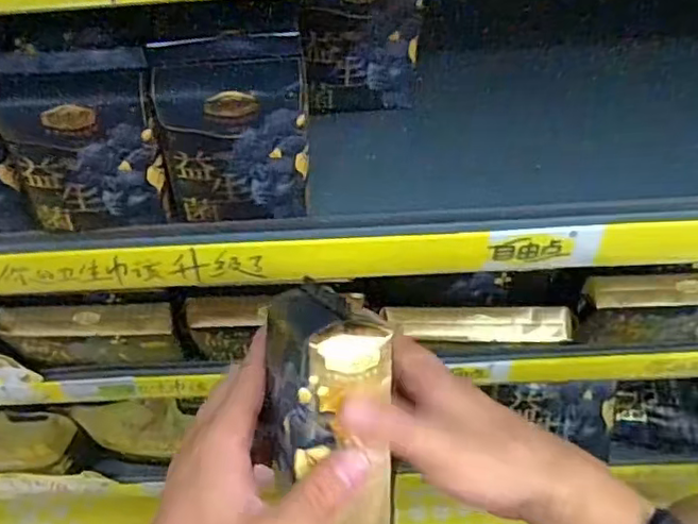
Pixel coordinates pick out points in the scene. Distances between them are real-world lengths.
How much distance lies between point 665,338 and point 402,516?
1.649 feet

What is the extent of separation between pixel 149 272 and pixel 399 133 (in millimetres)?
223

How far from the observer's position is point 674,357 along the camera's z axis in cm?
67.8

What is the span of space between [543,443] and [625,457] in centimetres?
59.8

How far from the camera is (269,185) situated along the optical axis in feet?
1.332

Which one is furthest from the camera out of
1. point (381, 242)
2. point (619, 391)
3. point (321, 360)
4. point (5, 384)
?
point (619, 391)

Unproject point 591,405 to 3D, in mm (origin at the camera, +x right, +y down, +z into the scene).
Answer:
(292, 175, 830)

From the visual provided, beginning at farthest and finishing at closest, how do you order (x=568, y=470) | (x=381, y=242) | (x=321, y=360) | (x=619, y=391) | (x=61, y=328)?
(x=619, y=391) > (x=61, y=328) > (x=381, y=242) > (x=568, y=470) > (x=321, y=360)

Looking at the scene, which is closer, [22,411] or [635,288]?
[635,288]

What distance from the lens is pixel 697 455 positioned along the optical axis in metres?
0.862

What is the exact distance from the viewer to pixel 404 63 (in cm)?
47.0

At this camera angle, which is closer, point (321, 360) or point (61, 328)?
point (321, 360)

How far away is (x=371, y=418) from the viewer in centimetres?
28.7

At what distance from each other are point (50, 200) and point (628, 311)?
0.503m

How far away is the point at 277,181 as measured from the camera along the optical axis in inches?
15.94

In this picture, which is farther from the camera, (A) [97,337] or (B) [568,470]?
(A) [97,337]

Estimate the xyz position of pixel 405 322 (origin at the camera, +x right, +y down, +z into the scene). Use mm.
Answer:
(48, 54, 587)

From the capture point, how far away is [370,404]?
0.287 metres

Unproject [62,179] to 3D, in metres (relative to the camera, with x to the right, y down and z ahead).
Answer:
(-0.177, -0.051, 0.373)

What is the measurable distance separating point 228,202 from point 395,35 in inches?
6.58

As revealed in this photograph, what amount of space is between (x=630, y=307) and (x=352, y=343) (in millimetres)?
391

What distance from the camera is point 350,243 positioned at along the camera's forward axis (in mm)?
470

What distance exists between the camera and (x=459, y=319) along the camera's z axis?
587mm
